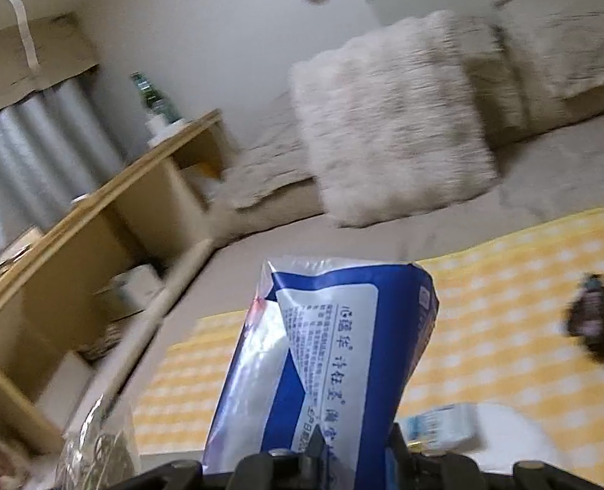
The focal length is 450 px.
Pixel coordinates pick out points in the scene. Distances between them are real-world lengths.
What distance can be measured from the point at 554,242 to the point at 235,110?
110.2cm

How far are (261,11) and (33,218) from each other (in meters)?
0.845

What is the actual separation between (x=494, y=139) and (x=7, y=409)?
1.031m

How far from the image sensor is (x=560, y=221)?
53.0 cm

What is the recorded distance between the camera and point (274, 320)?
0.148m

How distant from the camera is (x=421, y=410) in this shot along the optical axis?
16.10 inches

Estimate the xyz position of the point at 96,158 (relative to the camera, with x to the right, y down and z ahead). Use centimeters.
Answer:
(-65.3, -29.6, 130.9)

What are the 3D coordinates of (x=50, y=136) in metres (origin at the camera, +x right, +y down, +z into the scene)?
(-0.739, -0.342, 1.143)

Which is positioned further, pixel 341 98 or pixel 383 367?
pixel 341 98

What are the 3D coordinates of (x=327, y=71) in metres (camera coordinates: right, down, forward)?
(0.040, -0.345, 0.840)

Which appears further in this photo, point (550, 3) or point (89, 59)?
point (89, 59)

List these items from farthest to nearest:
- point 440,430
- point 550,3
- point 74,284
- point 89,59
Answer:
1. point 89,59
2. point 74,284
3. point 550,3
4. point 440,430

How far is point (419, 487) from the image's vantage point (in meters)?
0.079

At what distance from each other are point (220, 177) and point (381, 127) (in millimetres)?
764

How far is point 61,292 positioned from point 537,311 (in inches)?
39.42

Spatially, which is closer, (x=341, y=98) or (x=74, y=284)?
(x=341, y=98)

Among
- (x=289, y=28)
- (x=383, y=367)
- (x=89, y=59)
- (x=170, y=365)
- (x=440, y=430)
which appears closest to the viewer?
(x=383, y=367)

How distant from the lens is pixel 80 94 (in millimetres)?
1296

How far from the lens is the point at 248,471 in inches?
3.12

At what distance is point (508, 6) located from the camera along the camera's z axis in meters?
0.930

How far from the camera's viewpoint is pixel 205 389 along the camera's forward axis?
0.635m

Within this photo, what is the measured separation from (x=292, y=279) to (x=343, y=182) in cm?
71.8

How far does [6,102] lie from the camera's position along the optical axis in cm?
101.9
